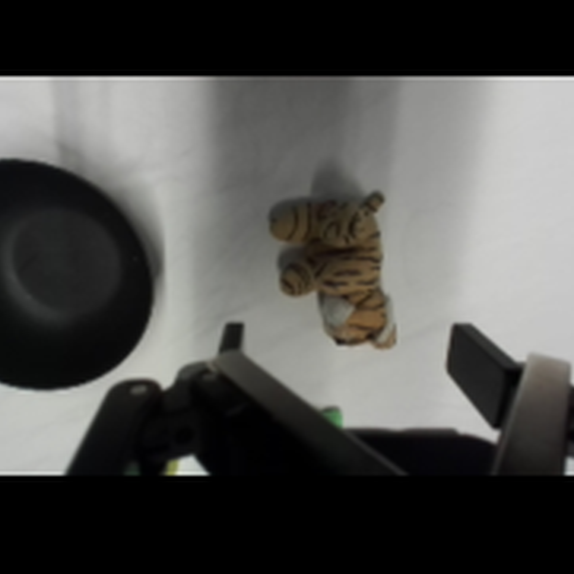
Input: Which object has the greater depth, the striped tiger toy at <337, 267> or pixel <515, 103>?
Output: pixel <515, 103>
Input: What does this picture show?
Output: A striped plush tiger lies on a white surface near a round black bowl or pan, with the dark jaws of a gripper in the foreground.
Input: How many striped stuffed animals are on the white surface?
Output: There is one striped stuffed animal.
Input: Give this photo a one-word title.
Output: Tiger
